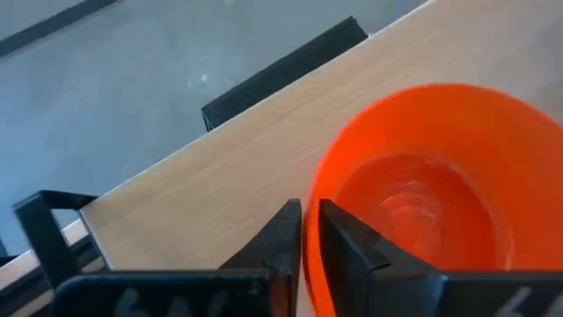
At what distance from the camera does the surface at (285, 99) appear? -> 14.1 cm
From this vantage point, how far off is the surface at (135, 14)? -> 120.5 cm
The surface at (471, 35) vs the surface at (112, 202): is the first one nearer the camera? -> no
